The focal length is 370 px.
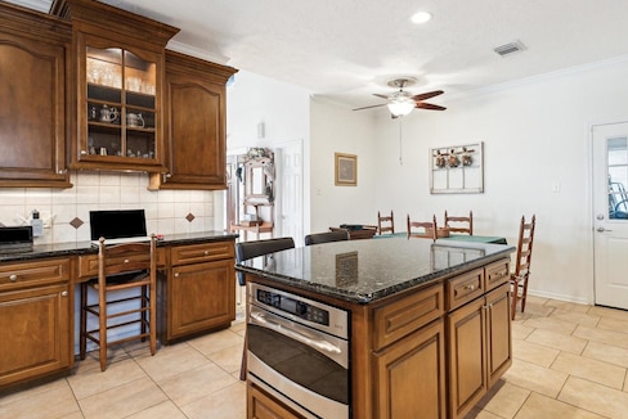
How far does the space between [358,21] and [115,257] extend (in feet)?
8.65

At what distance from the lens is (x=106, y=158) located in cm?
292

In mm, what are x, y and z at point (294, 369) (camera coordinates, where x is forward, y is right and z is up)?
(1652, -82, -695)

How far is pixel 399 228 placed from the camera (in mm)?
5840

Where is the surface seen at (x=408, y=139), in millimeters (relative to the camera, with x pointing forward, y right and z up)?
(5653, 1489, 1102)

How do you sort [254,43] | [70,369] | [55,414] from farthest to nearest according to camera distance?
[254,43] → [70,369] → [55,414]

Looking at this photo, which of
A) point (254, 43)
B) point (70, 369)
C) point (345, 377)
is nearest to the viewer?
point (345, 377)

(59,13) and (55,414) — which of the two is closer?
(55,414)

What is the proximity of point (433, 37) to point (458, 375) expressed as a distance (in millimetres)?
2830

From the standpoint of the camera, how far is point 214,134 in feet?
11.8

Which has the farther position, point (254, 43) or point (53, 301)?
point (254, 43)

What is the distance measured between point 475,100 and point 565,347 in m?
3.23

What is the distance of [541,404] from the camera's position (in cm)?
217

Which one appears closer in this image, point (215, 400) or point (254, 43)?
point (215, 400)

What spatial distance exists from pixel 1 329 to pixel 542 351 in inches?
148

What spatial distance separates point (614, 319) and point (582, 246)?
2.74ft

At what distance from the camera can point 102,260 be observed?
2.72 meters

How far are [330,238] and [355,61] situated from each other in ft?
6.78

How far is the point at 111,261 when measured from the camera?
9.09ft

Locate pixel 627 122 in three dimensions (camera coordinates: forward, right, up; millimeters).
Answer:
(3628, 3275, 908)

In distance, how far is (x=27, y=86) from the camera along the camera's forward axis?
8.68 feet

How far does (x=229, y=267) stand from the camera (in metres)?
3.43

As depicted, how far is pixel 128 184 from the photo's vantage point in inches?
131
